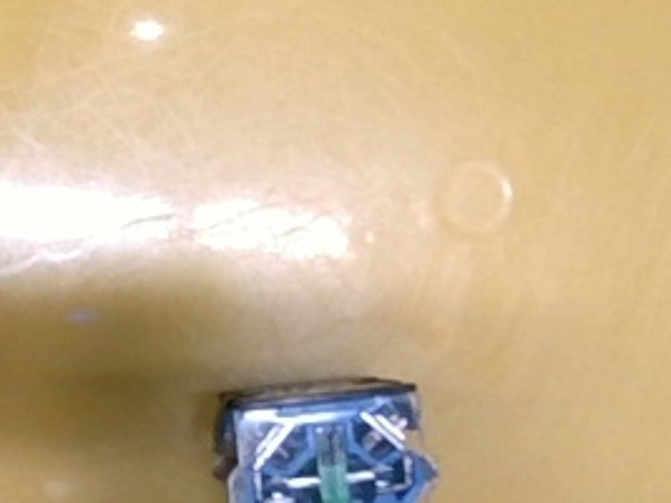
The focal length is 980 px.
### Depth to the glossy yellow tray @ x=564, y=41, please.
Estimated at 210 mm.

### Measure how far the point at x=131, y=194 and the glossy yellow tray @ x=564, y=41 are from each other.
Approximately 92 mm.

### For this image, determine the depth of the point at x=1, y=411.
Around 183 mm.

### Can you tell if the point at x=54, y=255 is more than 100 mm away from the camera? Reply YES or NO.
YES.

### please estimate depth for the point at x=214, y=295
About 193 mm from the camera.

